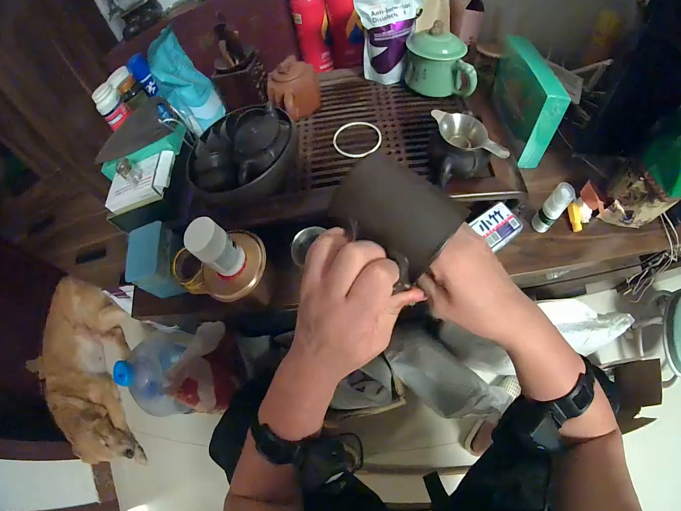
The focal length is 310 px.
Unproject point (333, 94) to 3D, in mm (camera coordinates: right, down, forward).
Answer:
(-18, -276, 487)

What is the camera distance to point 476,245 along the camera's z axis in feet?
0.723

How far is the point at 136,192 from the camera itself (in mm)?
414

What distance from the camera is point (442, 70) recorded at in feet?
1.312

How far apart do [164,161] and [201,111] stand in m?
0.098

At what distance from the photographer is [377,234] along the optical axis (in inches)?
9.28

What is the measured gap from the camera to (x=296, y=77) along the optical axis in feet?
1.374

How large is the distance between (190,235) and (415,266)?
0.247m

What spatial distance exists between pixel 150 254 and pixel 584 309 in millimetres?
806

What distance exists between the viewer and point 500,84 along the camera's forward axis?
451mm

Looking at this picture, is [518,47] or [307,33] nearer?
[518,47]

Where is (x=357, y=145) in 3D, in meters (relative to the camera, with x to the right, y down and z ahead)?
(0.022, -0.161, 0.439)

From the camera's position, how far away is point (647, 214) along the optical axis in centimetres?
31.0

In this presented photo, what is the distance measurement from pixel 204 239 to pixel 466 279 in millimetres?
269

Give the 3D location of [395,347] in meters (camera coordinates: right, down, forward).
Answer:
(0.108, 0.185, 0.598)

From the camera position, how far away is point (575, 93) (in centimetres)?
43.8

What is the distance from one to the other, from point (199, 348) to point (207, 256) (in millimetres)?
291

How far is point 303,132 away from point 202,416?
2.175 ft

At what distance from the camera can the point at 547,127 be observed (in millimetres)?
359
